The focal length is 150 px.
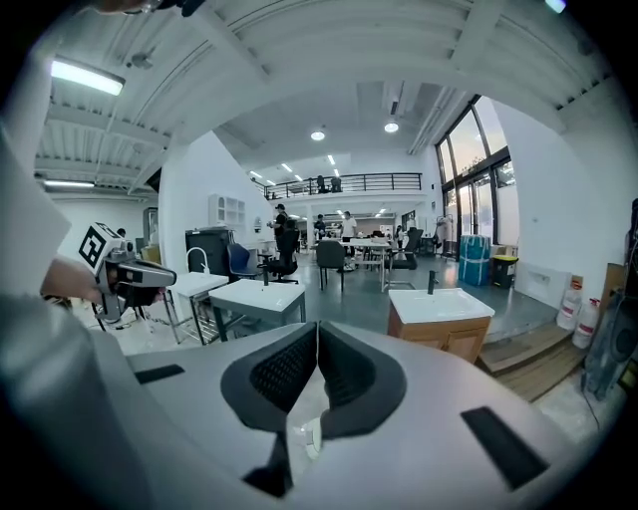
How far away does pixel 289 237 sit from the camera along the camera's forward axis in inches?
85.35

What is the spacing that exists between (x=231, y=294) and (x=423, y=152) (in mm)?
7453

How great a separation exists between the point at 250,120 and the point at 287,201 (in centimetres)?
362.2

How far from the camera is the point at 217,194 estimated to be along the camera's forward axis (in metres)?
2.807

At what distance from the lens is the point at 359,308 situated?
5.663 ft

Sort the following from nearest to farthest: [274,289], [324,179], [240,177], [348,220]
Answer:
[274,289], [240,177], [348,220], [324,179]

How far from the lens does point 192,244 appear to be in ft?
5.621

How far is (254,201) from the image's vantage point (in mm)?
4299

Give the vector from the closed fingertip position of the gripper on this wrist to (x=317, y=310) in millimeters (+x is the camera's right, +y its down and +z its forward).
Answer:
(-28, 643, 1610)

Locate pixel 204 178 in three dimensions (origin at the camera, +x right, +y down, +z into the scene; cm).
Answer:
(-246.1, -155.1, 257.5)

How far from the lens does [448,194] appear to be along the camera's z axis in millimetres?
3987

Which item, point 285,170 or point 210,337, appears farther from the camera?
point 285,170

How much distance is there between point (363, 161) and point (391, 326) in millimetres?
6658

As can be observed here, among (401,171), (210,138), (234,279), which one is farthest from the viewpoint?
(401,171)

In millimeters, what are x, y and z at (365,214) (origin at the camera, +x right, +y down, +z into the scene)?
(2083, -1715, 6762)

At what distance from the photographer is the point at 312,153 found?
18.677ft

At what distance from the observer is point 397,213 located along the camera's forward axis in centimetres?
645.0

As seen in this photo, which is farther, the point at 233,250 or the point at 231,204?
the point at 231,204

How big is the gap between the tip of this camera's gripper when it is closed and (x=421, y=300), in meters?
1.035

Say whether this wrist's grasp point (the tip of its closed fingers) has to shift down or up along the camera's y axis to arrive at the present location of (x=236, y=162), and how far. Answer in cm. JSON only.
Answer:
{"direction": "up", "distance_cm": 247.7}

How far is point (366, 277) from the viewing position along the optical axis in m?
2.958

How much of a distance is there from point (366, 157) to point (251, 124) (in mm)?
4741

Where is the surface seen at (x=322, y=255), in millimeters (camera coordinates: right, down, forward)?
(29, 58, 2169)

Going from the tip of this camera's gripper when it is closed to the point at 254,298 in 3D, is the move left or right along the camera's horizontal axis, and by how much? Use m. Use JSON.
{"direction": "left", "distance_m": 0.462}

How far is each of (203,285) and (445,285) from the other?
3.355 meters

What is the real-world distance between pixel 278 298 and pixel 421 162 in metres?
7.292

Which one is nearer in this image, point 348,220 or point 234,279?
point 234,279
